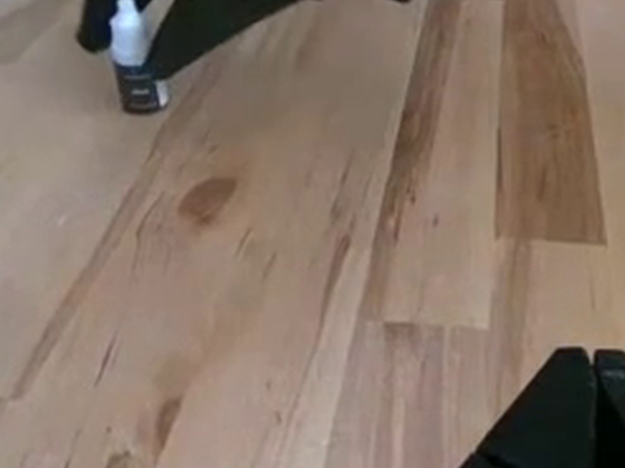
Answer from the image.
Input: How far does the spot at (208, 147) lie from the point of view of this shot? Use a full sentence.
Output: In this image, the depth of the spot at (208, 147) is roughly 36.8 cm.
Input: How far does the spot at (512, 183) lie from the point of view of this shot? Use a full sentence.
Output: In this image, the depth of the spot at (512, 183) is roughly 33.8 cm.
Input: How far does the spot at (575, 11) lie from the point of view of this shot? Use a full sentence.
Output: In this image, the depth of the spot at (575, 11) is roughly 47.6 cm.
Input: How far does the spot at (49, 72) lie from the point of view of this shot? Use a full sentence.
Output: In this image, the depth of the spot at (49, 72) is roughly 42.6 cm.
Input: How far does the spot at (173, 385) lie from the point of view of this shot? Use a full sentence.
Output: In this image, the depth of the spot at (173, 385) is roughly 26.2 cm.
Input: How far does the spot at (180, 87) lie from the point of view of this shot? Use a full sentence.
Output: In this image, the depth of the spot at (180, 87) is roughly 41.1 cm.
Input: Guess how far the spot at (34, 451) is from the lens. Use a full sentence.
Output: Along the camera's viewing axis, the spot at (34, 451) is 24.7 cm out.
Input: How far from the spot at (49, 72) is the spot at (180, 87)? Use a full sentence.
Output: The distance of the spot at (180, 87) from the spot at (49, 72) is about 6.4 cm.
